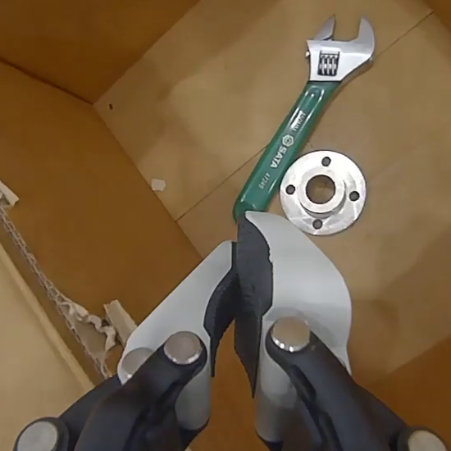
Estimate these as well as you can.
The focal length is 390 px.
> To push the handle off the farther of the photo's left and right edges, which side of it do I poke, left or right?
Right.
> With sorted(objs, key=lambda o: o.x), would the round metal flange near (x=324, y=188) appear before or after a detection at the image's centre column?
After.
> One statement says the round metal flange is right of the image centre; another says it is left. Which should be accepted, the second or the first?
The first.
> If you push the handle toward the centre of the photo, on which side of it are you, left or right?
Right.
